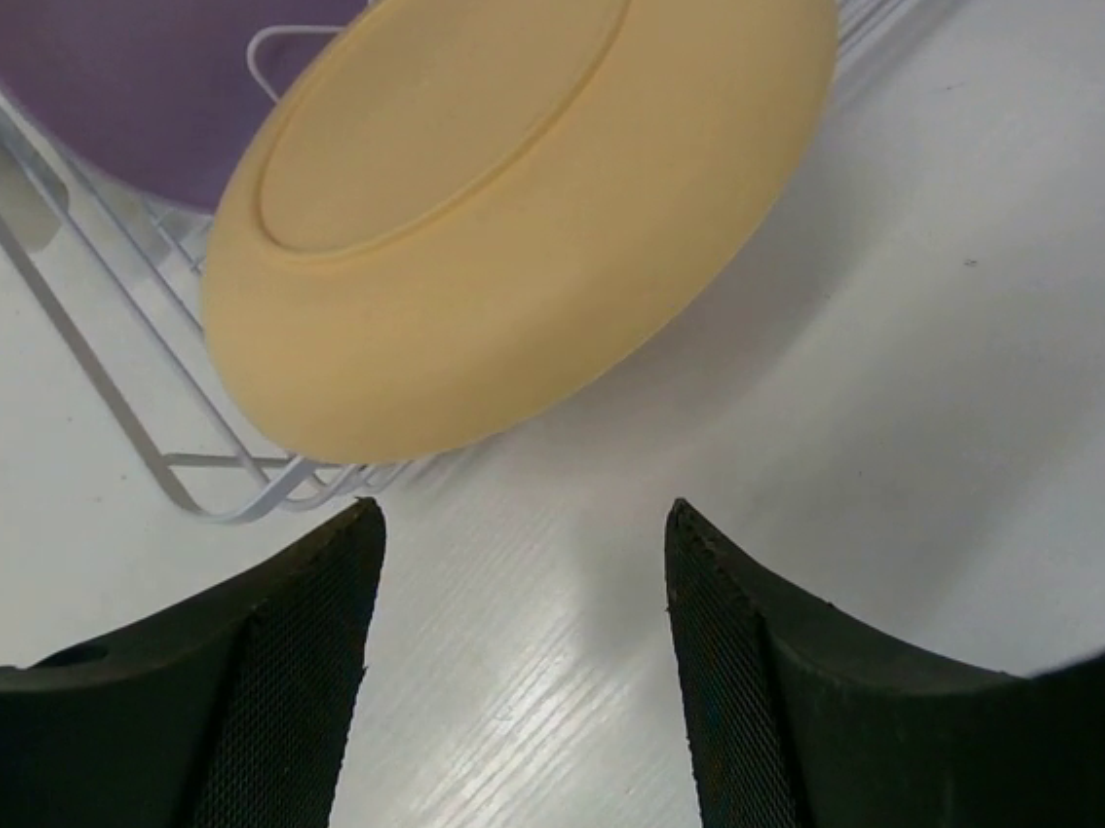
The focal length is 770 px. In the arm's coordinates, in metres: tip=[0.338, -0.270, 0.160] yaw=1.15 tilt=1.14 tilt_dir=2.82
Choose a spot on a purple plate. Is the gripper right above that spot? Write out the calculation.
Purple plate: at (114, 45)
Where the gripper would land: (611, 561)
Error right in the picture ≈ -0.136 m
Error up in the picture ≈ 0.147 m
Picture right, in the arm's axes = (cos(yaw), sin(yaw)) = (cos(1.15), sin(1.15)) = (0.408, 0.913)
Picture up, in the arm's axes = (-sin(yaw), cos(yaw)) = (-0.913, 0.408)
Move = error right × picture right + error up × picture up = -0.136 × (0.408, 0.913) + 0.147 × (-0.913, 0.408) = (-0.190, -0.064) m
New position = tip + move = (0.338, -0.270) + (-0.190, -0.064) = (0.148, -0.334) m
Distance to move = √((-0.190)² + (-0.064)²) = 0.200 m
Lined up (within 0.02 m)? 0.200 ≥ 0.02, so no
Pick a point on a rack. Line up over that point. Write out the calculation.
Rack: at (141, 246)
Where the gripper would land: (611, 561)
Error right in the picture ≈ -0.220 m
Error up in the picture ≈ 0.146 m
Picture right, in the arm's axes = (cos(yaw), sin(yaw)) = (cos(1.15), sin(1.15)) = (0.408, 0.913)
Picture up, in the arm's axes = (-sin(yaw), cos(yaw)) = (-0.913, 0.408)
Move = error right × picture right + error up × picture up = -0.220 × (0.408, 0.913) + 0.146 × (-0.913, 0.408) = (-0.223, -0.141) m
New position = tip + move = (0.338, -0.270) + (-0.223, -0.141) = (0.115, -0.411) m
Distance to move = √((-0.223)² + (-0.141)²) = 0.264 m
Lined up already (within 0.02 m)? 0.264 ≥ 0.02, so no
